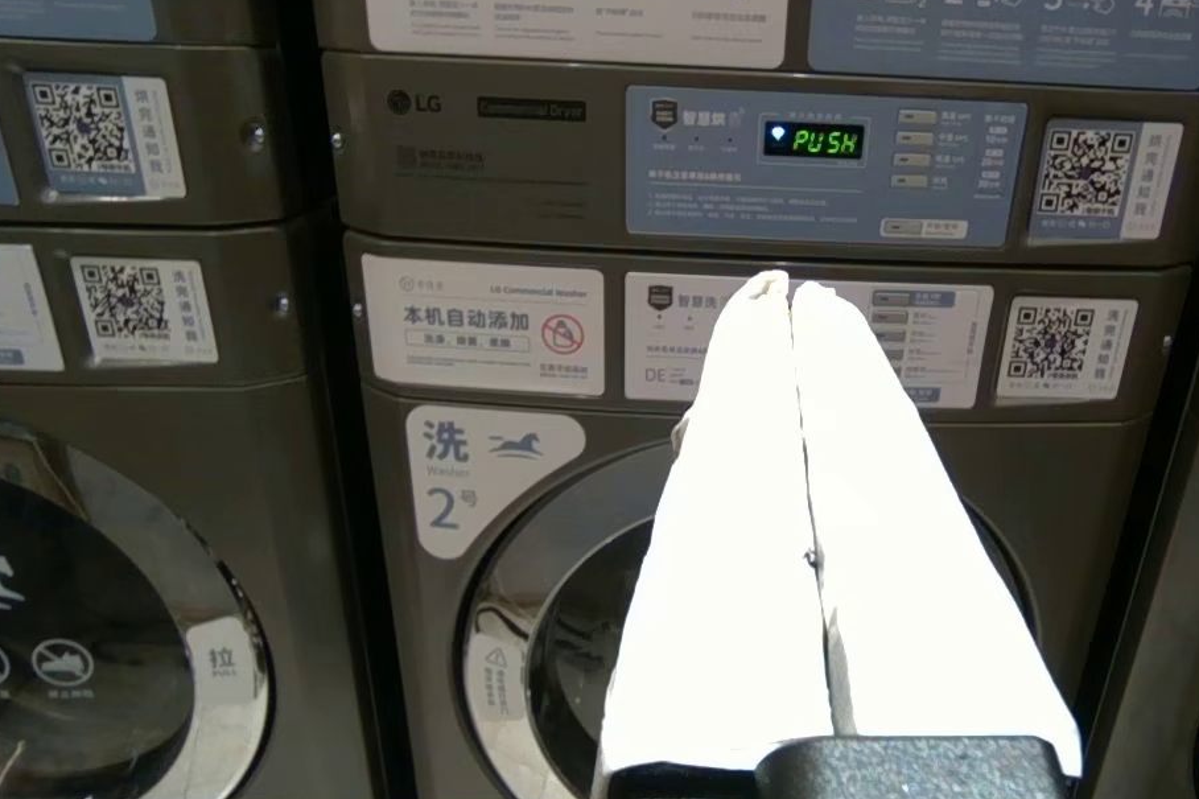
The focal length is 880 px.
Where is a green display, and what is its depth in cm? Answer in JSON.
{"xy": [799, 140], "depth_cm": 61.3}
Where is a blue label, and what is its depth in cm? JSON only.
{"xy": [958, 1], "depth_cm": 57.9}
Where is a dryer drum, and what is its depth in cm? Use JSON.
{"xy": [559, 576], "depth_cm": 77.9}
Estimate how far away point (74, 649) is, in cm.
82.5
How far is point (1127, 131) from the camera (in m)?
0.622
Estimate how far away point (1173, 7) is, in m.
0.588
